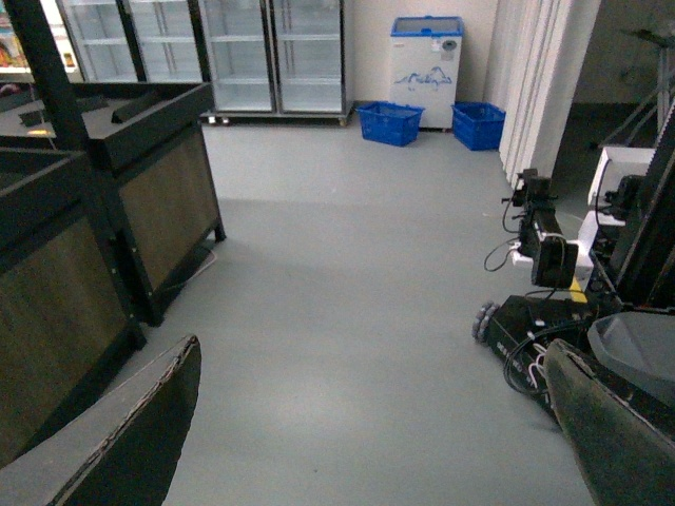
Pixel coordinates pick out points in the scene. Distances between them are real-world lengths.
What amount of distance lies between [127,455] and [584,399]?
8.8cm

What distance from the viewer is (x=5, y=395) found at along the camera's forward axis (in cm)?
88.2

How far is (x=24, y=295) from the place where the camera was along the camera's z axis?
92.5 cm

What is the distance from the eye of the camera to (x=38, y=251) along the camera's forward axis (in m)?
0.957

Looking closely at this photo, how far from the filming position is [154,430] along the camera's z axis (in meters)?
0.079

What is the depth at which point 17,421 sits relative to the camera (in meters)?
0.907

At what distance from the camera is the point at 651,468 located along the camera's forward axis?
7.0 centimetres

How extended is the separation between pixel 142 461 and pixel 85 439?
0.044ft

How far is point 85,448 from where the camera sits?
64 millimetres

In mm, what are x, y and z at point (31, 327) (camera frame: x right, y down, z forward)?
(-693, 156, 939)

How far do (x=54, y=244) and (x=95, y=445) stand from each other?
113.6cm

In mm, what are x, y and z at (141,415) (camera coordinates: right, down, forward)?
(-35, 28, 74)

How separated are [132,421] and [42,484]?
1.5cm

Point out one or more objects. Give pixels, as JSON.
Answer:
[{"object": "white freezer", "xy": [427, 55]}]

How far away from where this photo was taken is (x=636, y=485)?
2.90 inches
